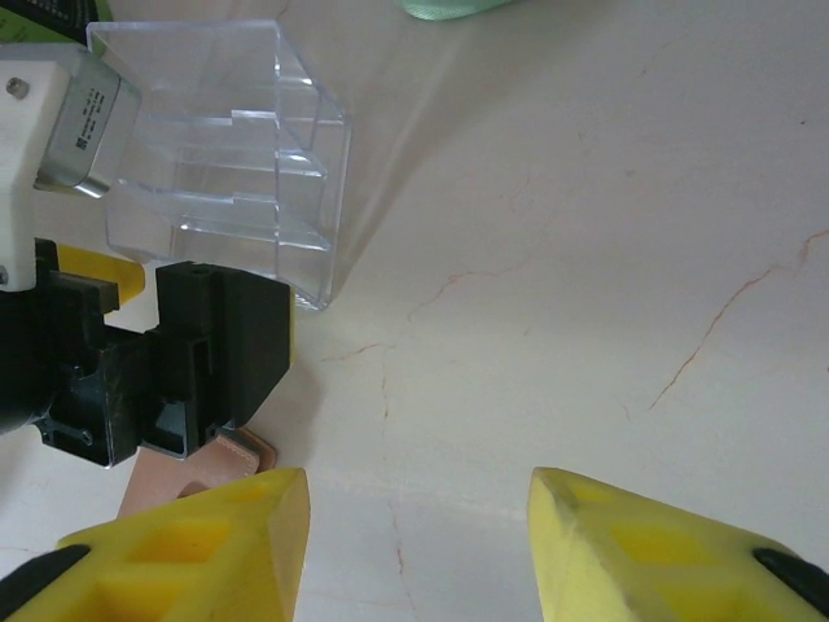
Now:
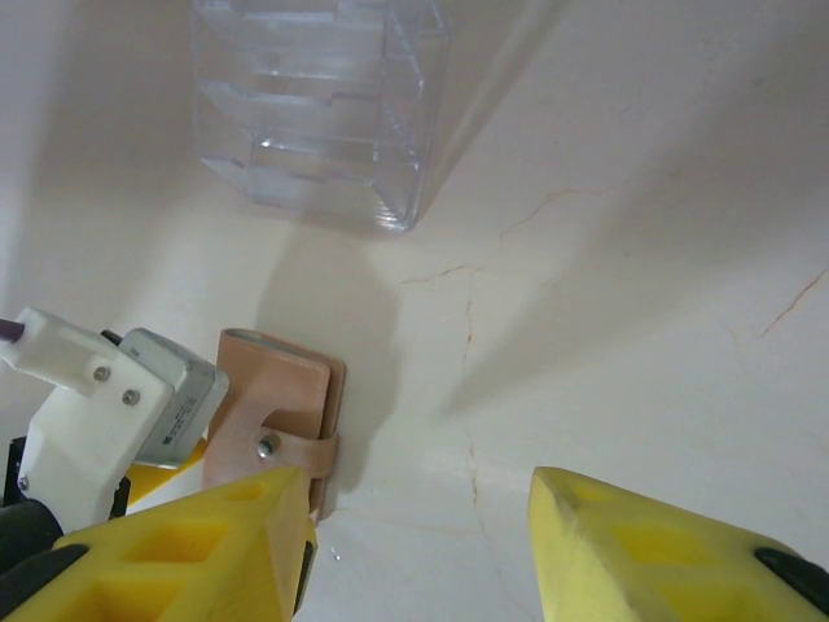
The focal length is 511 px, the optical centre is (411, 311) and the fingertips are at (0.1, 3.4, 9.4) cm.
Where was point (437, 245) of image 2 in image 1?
[350, 324]
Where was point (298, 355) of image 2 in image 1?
[229, 439]
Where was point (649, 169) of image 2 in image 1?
[541, 252]
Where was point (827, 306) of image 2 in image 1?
[703, 380]
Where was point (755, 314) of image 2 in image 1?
[643, 388]
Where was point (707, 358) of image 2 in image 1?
[604, 430]
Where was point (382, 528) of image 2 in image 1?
[315, 602]
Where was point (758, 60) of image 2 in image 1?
[628, 153]
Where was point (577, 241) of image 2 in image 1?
[480, 320]
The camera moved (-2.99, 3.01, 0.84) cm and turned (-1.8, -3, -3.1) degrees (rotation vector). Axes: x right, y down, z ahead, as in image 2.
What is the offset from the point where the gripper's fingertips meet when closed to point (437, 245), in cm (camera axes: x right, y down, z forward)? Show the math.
In image 1: (350, 324)
Lens distortion: small
With the camera's turn undone = (350, 324) rotated by (1.8, 3, 3.1) degrees = (377, 305)
Shift in x = 377 - 437 = -60 px
Pixels from centre = 377 - 411 = -34 px
Depth = (focal length × move right - pixels from centre × move ahead) / shift = (511 × (-2.99) - (-34) × 0.84) / (-60) = (-1527.89 - (-28.56)) / (-60) = -1499.33 / (-60) = 25.0 cm
Right of the camera = (x - centre x) × depth / focal length = (437 - 411) × 25.0 / 511 = 1.3 cm
Down from the camera = (y - centre y) × depth / focal length = (245 - 311) × 25.0 / 511 = -3.2 cm
Offset = (right, down, depth) - fingertips = (1.3, -3.2, 25.0) - (0.1, 3.4, 9.4) = (1.2, -6.6, 15.6) cm
Between the fingers? no
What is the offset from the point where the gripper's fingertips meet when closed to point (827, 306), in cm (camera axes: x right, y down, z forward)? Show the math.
In image 1: (703, 380)
Lens distortion: small
With the camera's turn undone = (703, 380) rotated by (1.8, 3, 3.1) degrees = (734, 382)
Shift in x = 734 - 827 = -93 px
Pixels from centre = 734 - 411 = 323 px
Depth = (focal length × move right - pixels from centre × move ahead) / shift = (511 × (-2.99) - 323 × 0.84) / (-93) = (-1527.89 - 271.32) / (-93) = -1799.21 / (-93) = 19.3 cm
Right of the camera ≈ 15.9 cm
Down from the camera ≈ -0.2 cm
Offset = (right, down, depth) - fingertips = (15.9, -0.2, 19.3) - (0.1, 3.4, 9.4) = (15.8, -3.6, 9.9) cm
Between the fingers? no
